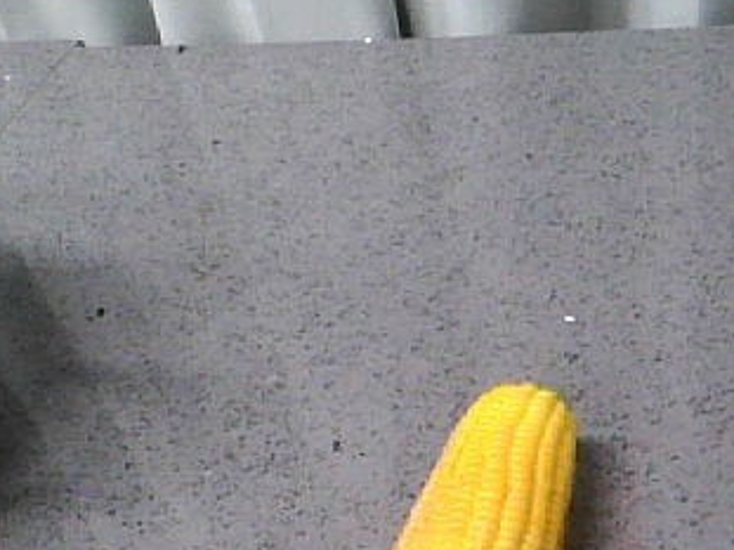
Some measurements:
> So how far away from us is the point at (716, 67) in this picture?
23.5 in
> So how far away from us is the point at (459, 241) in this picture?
20.2 in
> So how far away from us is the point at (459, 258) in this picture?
19.9 in
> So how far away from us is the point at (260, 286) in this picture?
20.2 in
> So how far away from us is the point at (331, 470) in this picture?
16.4 in
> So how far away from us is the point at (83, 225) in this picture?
22.8 in
